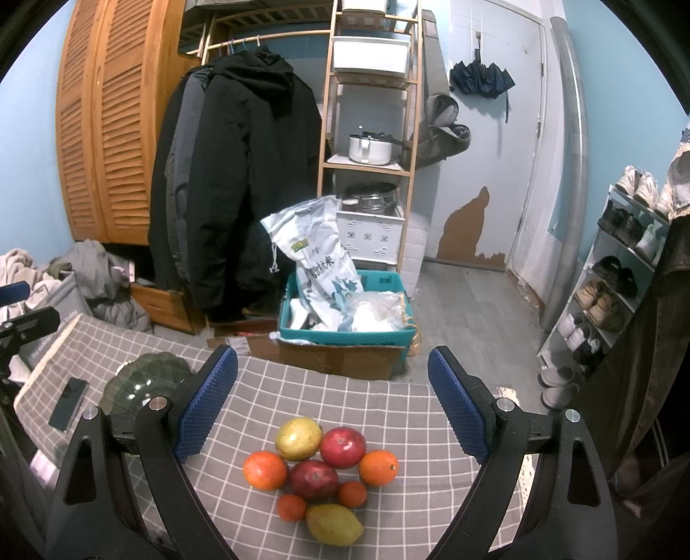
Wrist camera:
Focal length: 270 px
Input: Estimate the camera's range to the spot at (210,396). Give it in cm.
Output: Roughly 8.1 centimeters.
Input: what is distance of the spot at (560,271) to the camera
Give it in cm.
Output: Roughly 104.4 centimeters.
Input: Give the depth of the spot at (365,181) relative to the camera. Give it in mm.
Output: Roughly 1040 millimeters.
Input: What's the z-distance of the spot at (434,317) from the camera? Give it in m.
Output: Roughly 1.252 meters.
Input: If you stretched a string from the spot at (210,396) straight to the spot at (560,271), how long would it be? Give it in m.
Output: Roughly 1.592 meters.
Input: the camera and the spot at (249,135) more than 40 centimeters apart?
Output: Yes.
